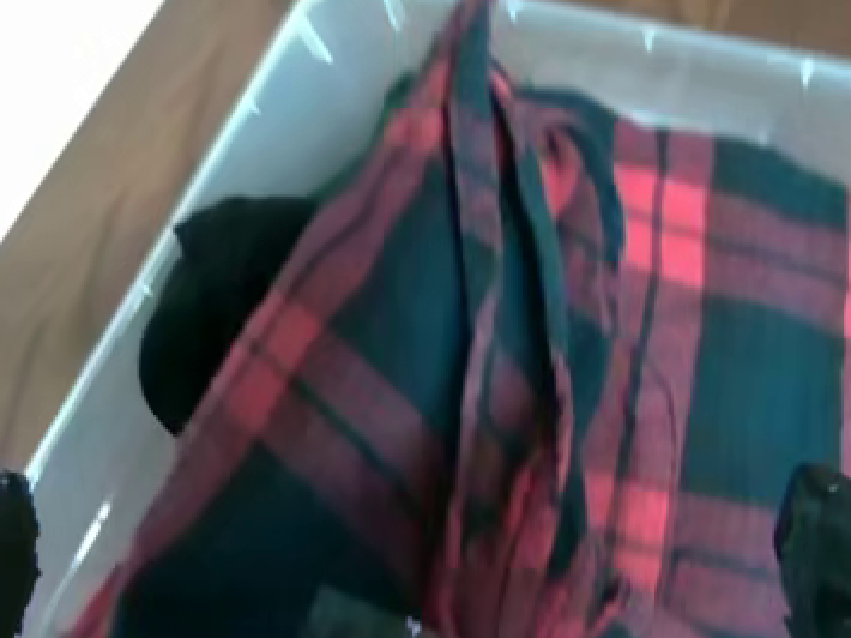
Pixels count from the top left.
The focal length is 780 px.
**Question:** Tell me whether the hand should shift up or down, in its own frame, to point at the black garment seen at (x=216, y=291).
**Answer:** It's down.

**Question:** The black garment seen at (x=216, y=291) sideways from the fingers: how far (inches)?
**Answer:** That's 2.2 in left.

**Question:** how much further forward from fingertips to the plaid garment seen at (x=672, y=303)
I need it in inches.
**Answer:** 4.3 in.

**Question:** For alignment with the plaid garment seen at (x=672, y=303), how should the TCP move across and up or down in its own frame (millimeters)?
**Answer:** Move 78 mm right and 37 mm down.

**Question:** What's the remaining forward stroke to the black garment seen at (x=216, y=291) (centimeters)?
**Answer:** 15.6 cm from the fingertips.

